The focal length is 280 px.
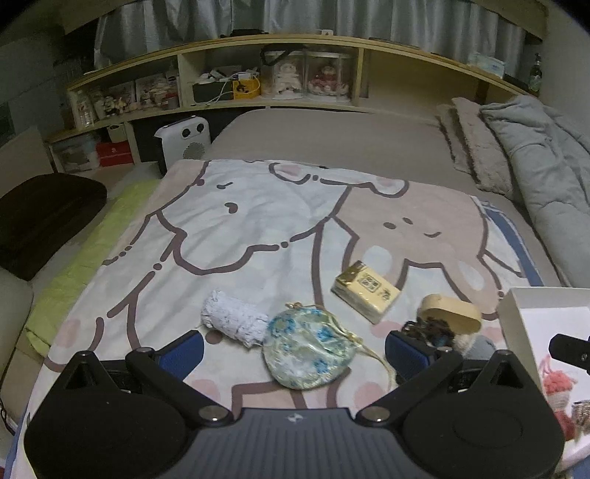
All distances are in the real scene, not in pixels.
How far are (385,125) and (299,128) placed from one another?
1.025 ft

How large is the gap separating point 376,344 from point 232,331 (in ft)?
0.529

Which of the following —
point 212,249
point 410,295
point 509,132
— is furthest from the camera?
point 509,132

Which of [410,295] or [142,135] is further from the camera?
[142,135]

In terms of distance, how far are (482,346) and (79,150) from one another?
1818 millimetres

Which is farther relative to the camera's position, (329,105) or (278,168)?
(329,105)

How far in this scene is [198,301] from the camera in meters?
0.318

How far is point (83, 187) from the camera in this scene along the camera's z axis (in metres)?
0.775

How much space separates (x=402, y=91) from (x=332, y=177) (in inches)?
34.86

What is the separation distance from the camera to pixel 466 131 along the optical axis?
2.170ft

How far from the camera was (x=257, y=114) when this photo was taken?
856 mm

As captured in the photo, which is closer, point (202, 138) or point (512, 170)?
point (512, 170)

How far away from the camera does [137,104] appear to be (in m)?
0.993

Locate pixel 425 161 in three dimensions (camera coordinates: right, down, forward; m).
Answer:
(0.383, -0.314, 0.694)

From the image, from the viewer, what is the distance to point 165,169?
922mm

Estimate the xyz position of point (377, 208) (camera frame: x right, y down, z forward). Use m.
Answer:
(0.152, -0.110, 0.480)

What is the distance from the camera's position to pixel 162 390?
6.8 cm

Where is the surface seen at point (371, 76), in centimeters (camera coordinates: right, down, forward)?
(35.1, -87.2, 98.9)

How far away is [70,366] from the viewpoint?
0.221ft

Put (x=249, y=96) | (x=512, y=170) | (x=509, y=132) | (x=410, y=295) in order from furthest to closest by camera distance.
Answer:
(x=249, y=96) → (x=512, y=170) → (x=509, y=132) → (x=410, y=295)

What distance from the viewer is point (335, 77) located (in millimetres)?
869

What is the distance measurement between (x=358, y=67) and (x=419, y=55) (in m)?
0.238

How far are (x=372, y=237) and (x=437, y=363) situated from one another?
0.358 meters
